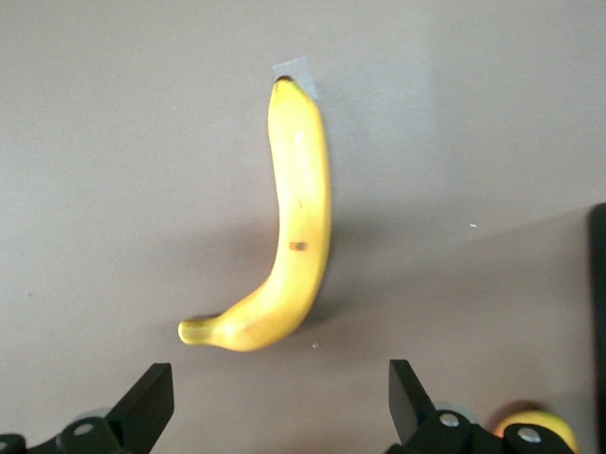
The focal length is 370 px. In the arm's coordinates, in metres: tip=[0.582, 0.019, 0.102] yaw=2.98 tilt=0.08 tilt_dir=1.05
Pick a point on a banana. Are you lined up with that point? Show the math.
Banana: pixel (261, 319)
Where the gripper would land: (293, 308)
Error right in the picture: about -0.020 m
Error up in the picture: about -0.007 m
Picture right, in the arm's axes = (cos(yaw), sin(yaw)) = (cos(2.98), sin(2.98)) = (-0.987, 0.161)
Picture up, in the arm's axes = (-sin(yaw), cos(yaw)) = (-0.161, -0.987)
Move = error right * picture right + error up * picture up = -0.020 * (-0.987, 0.161) + (-0.007) * (-0.161, -0.987) = (0.021, 0.004) m
Target = tip + move = (0.582, 0.019) + (0.021, 0.004) = (0.603, 0.023) m
Distance to move = sqrt(0.021^2 + 0.004^2) = 0.021 m
Lined up (within 0.02 m)? 0.021 >= 0.02, so no
